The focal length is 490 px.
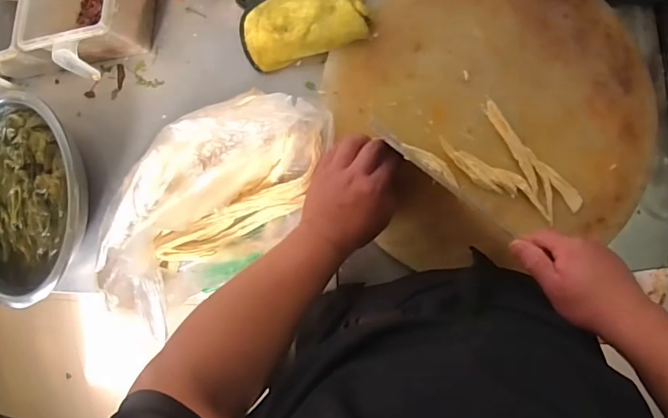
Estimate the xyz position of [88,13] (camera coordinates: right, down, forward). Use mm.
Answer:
(-367, -271, 604)

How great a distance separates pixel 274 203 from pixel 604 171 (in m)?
0.41

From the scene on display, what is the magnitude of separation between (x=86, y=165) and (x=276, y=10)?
0.35m

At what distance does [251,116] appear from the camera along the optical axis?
0.49m

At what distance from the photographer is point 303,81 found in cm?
60.3

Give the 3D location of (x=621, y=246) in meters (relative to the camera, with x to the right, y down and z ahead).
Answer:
(0.361, 0.051, 0.543)

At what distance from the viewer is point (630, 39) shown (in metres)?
0.53

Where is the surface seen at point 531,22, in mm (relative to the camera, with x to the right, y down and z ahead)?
(241, -234, 543)

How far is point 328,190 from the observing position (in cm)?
51.2

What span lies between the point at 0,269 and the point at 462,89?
0.69m

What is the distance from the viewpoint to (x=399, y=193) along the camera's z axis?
22.37 inches

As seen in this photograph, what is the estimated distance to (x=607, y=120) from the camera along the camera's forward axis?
536 millimetres

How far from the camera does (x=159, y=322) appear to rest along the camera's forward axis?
469mm

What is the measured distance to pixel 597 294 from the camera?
0.36 meters

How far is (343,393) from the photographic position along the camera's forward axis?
31.0 cm
